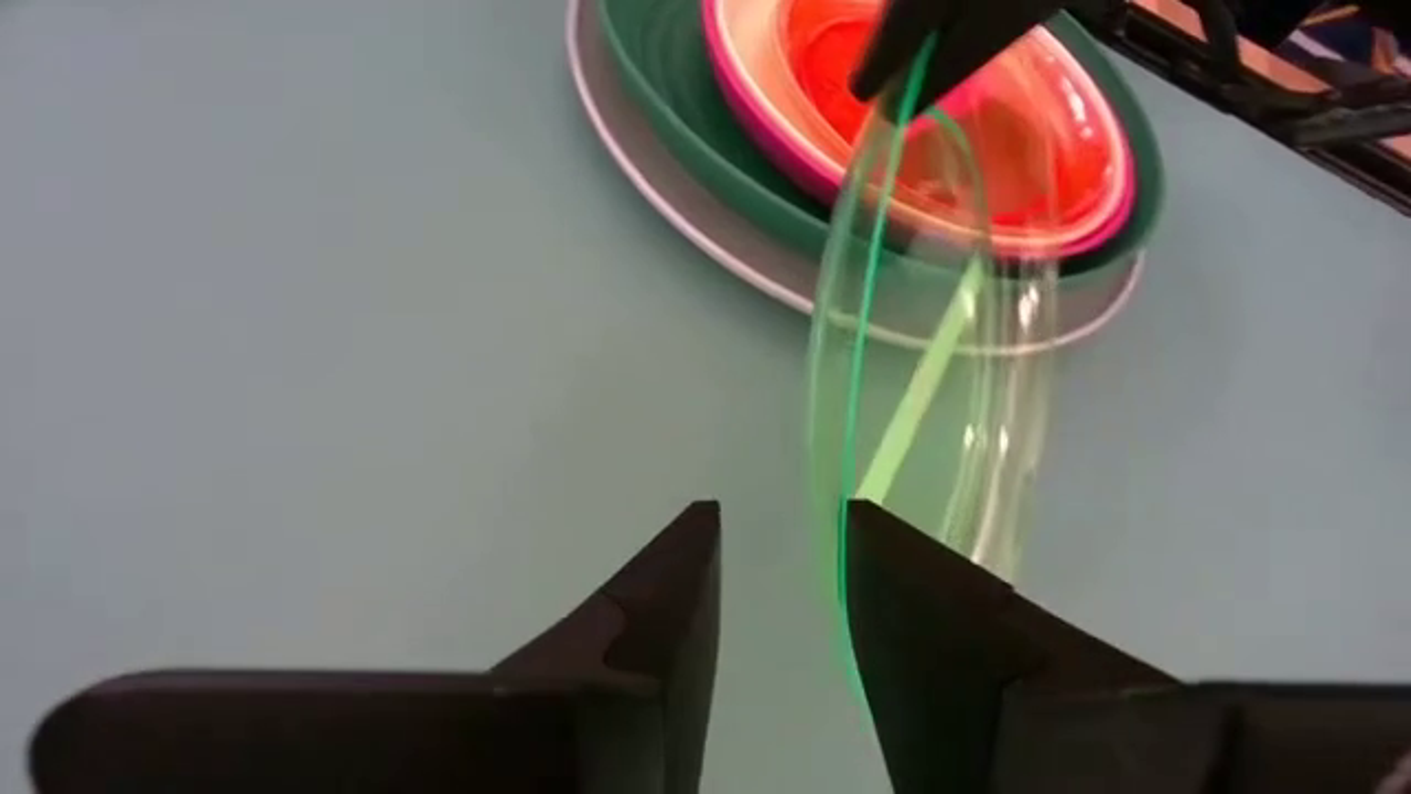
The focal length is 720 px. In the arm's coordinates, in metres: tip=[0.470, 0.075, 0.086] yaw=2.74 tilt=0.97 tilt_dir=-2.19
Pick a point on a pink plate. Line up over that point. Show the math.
Pink plate: pixel (1079, 164)
Where the gripper would land: (649, 666)
Gap right in the picture ~ 0.159 m
Gap up in the picture ~ 0.198 m
Picture right, in the arm's axes = (cos(yaw), sin(yaw)) = (cos(2.74), sin(2.74)) = (-0.920, 0.391)
Picture up, in the arm's axes = (-sin(yaw), cos(yaw)) = (-0.391, -0.920)
Move = gap right * picture right + gap up * picture up = 0.159 * (-0.920, 0.391) + 0.198 * (-0.391, -0.920) = (-0.224, -0.120) m
New position = tip + move = (0.470, 0.075) + (-0.224, -0.120) = (0.246, -0.045) m
Distance to move = sqrt((-0.224)**2 + (-0.120)**2) = 0.254 m
Lined up already (within 0.02 m)? 0.254 >= 0.02, so no
